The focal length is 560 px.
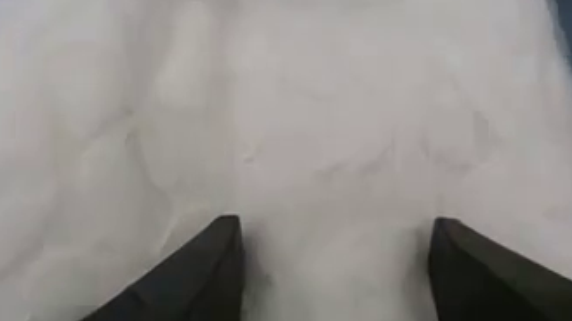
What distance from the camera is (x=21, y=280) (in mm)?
110

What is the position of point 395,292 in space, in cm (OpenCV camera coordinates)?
(2.3, 2.8, 11.7)

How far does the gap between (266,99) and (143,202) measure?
0.039 meters

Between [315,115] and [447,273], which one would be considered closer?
[447,273]

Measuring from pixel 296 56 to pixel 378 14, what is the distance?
0.027 metres

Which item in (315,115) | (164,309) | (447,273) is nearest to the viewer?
(164,309)

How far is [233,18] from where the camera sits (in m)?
0.155

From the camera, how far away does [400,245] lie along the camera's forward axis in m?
0.122

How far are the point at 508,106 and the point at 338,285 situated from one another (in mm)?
61

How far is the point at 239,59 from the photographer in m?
0.145

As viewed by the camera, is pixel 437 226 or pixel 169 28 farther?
pixel 169 28

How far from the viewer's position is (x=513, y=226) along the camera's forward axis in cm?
12.3

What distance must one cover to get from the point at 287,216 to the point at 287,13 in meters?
0.061

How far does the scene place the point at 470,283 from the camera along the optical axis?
87 millimetres

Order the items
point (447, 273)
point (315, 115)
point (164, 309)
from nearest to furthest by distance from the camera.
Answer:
point (164, 309), point (447, 273), point (315, 115)

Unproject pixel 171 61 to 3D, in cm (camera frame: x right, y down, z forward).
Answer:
(-2.9, -2.5, 14.1)

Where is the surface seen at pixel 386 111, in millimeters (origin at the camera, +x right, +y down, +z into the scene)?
(24, -12, 135)

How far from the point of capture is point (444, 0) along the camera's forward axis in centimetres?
15.4

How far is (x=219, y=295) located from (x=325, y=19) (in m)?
0.092

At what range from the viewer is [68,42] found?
135 millimetres

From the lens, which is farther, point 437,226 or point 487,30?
point 487,30

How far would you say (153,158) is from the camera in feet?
0.415

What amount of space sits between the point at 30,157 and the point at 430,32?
102 mm
